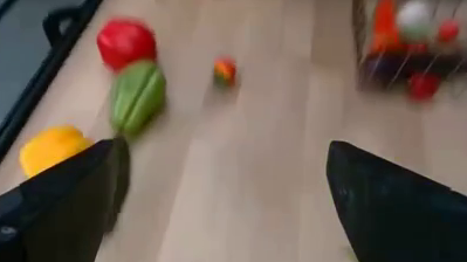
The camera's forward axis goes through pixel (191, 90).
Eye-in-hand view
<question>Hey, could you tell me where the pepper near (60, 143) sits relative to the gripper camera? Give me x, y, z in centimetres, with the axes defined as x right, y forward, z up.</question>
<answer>(-14.9, 42.8, -5.9)</answer>
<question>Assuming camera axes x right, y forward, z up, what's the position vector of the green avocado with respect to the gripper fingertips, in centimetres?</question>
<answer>(-8.0, 38.1, 1.6)</answer>
